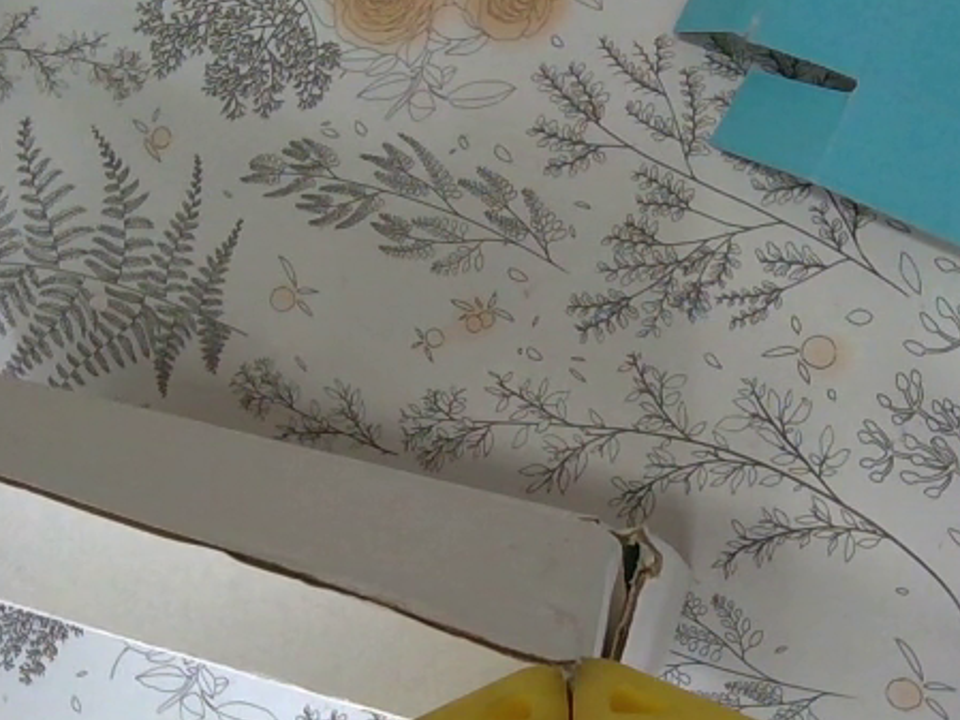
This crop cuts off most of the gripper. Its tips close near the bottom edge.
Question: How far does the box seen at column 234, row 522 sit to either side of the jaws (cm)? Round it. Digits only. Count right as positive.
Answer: -5

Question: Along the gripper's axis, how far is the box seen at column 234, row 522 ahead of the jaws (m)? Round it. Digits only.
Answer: 0.04

